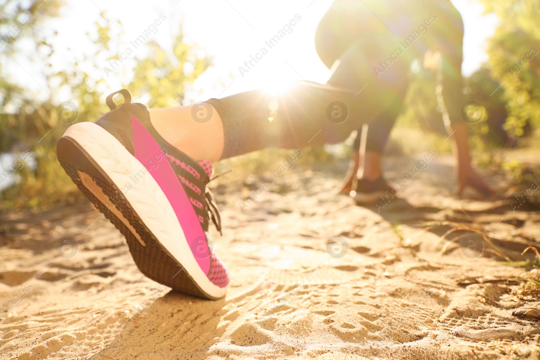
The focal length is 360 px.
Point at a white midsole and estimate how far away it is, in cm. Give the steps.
Position in the image: (141, 196)
Opposite edges: (83, 123), (221, 297)
Apparent size = sqrt((221 - 83)**2 + (297 - 123)**2) = 222 px
Real size ~ 23.4 cm
Depth = focal length * real size / apparent size = 360 * 23.4 / 222 = 37.9 cm
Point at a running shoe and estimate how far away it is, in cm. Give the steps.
Position in the image: (149, 196)
Opposite edges: (94, 121), (222, 296)
Apparent size = sqrt((222 - 94)**2 + (296 - 121)**2) = 217 px
Real size ~ 23.7 cm
Depth = focal length * real size / apparent size = 360 * 23.7 / 217 = 39.3 cm
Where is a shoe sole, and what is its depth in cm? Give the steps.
Position in the image: (133, 208)
Opposite edges: (70, 127), (207, 298)
Apparent size = sqrt((207 - 70)**2 + (298 - 127)**2) = 219 px
Real size ~ 23.3 cm
Depth = focal length * real size / apparent size = 360 * 23.3 / 219 = 38.3 cm
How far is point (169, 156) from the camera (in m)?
0.411
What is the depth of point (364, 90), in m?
0.518
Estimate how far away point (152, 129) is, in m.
0.403
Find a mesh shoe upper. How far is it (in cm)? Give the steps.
Position in the image: (179, 163)
Opposite edges: (114, 92), (227, 281)
Apparent size = sqrt((227 - 114)**2 + (281 - 92)**2) = 220 px
Real size ~ 25.7 cm
Depth = focal length * real size / apparent size = 360 * 25.7 / 220 = 42.1 cm
